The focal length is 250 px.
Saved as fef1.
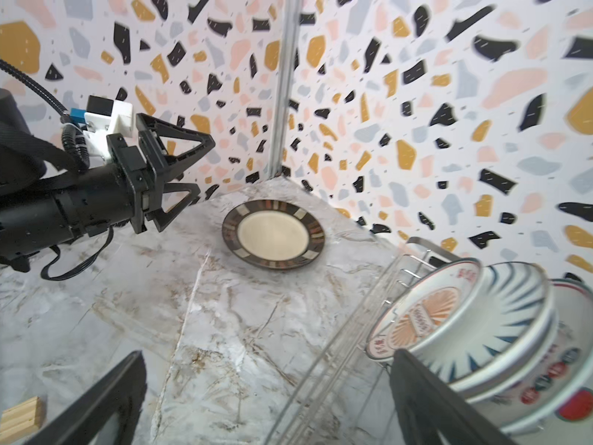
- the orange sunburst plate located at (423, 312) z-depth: 36.5cm
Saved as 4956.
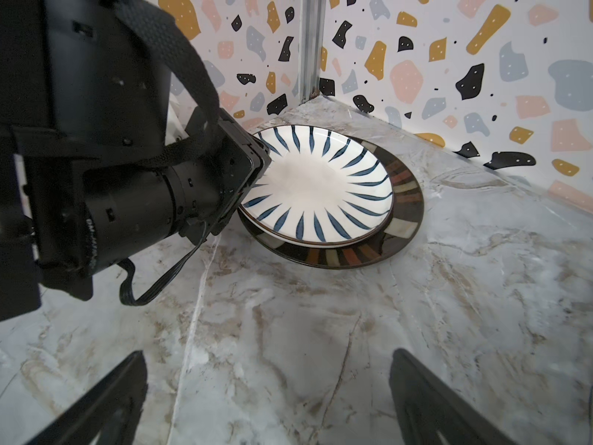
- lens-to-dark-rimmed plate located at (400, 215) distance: 29.5cm
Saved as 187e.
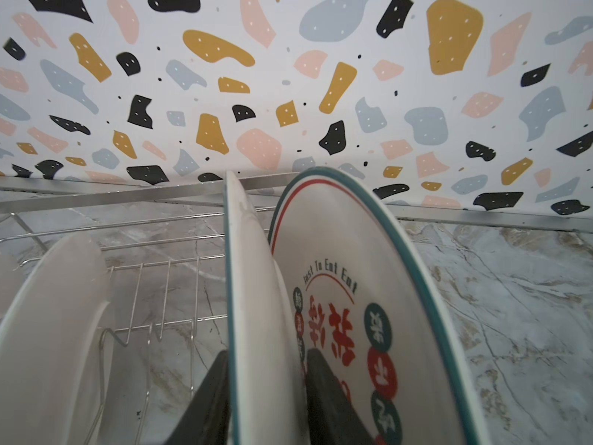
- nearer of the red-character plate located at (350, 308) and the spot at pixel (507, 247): the red-character plate located at (350, 308)
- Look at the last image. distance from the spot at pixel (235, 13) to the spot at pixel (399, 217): 29.2cm
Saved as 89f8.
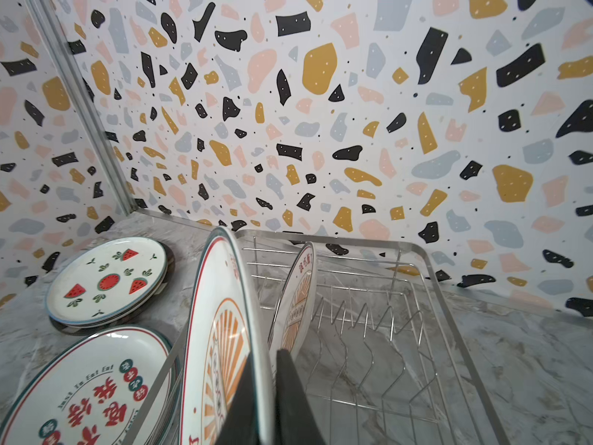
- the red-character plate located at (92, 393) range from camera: 30.7cm
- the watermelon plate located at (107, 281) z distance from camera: 44.3cm
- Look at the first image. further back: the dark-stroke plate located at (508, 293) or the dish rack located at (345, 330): the dish rack
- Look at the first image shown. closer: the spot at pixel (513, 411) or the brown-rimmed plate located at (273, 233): the spot at pixel (513, 411)
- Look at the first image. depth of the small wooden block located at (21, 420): 23.7cm
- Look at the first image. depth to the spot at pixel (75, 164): 20.6cm
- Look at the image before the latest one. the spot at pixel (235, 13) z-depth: 20.8cm
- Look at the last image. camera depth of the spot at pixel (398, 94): 38.3cm
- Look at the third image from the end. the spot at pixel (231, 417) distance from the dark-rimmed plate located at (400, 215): 24.6cm
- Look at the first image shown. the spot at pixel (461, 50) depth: 45.3cm
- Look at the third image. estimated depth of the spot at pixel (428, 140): 30.9cm
